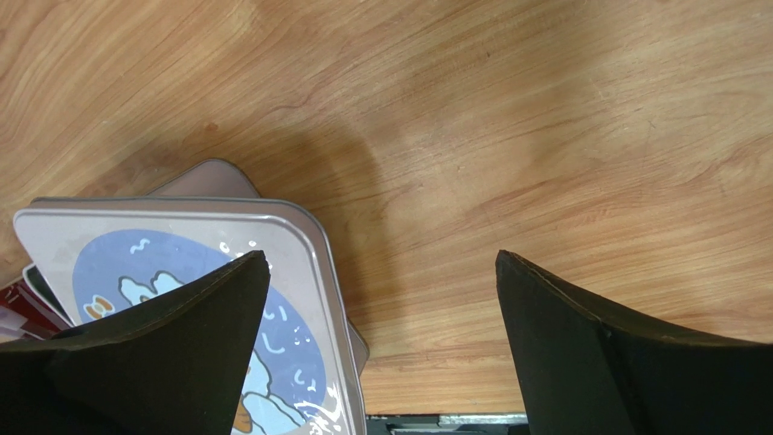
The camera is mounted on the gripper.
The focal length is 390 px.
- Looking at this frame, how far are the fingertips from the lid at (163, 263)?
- 12 cm.
